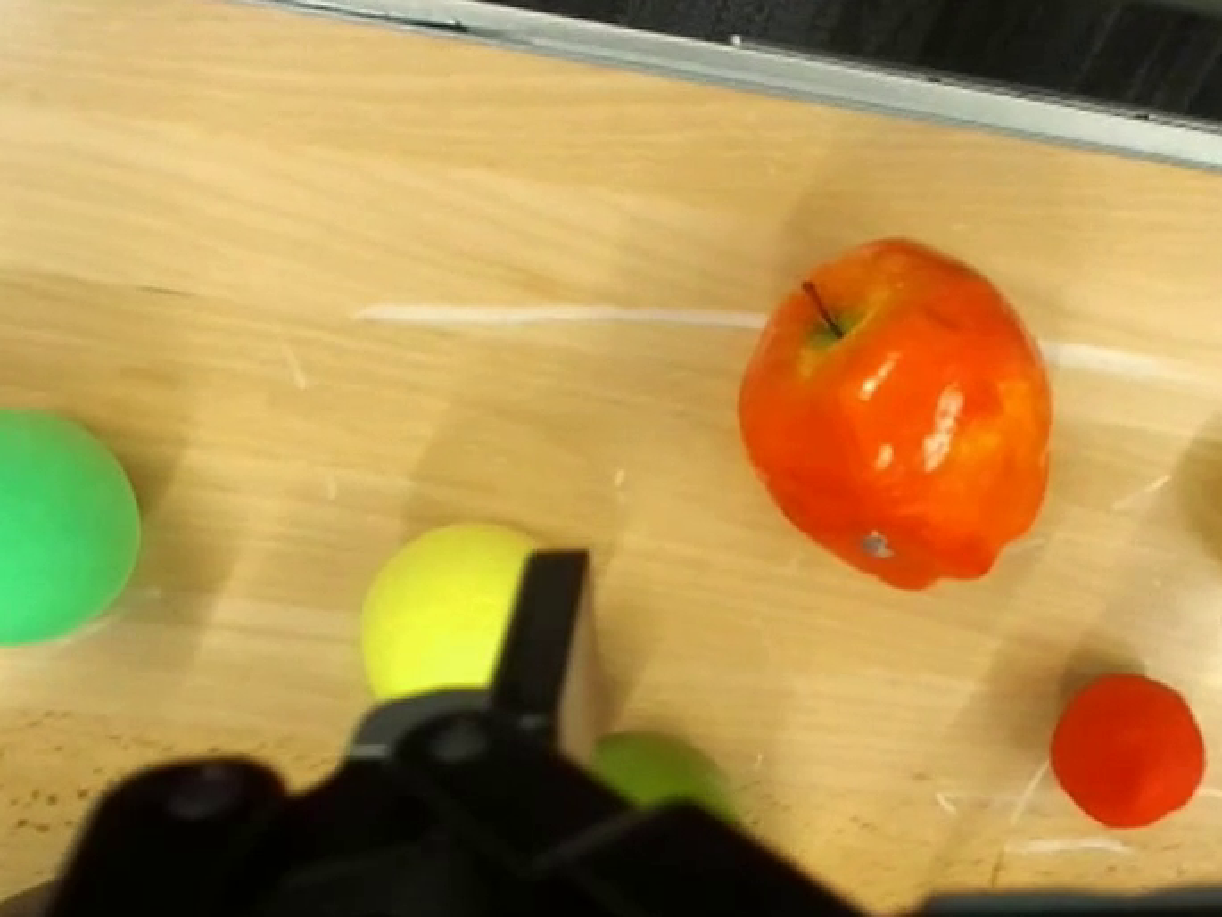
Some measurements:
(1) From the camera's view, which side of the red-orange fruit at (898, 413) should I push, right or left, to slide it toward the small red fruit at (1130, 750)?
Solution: left
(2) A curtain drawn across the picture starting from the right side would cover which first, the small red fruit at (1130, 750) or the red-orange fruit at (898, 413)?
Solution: the small red fruit
